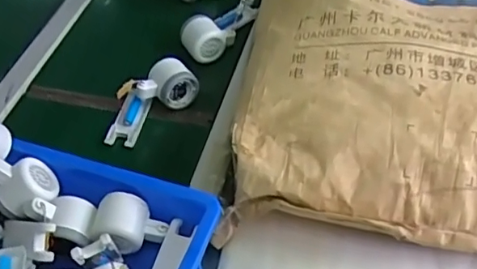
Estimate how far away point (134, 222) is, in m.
0.580
